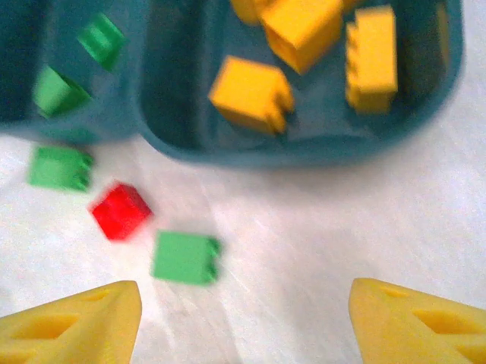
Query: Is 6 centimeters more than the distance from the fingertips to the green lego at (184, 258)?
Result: no
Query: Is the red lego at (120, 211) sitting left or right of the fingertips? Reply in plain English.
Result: Left, that's it.
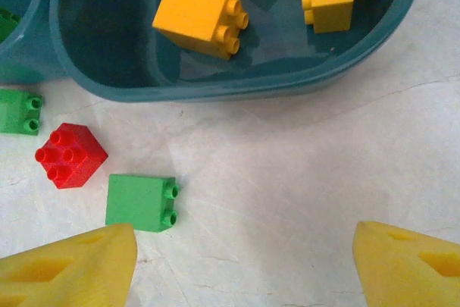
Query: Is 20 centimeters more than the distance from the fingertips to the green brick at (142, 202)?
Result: yes
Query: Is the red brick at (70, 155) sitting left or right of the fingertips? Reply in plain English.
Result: Left, that's it.
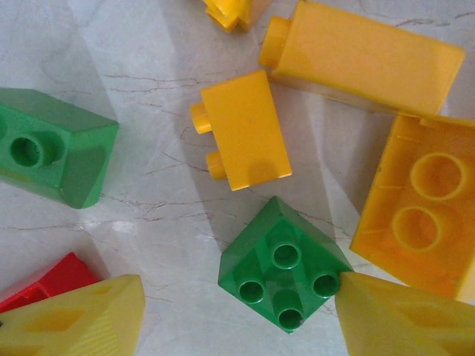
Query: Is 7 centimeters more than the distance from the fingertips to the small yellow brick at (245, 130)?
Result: yes
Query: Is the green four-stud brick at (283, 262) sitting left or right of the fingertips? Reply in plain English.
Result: Right, that's it.
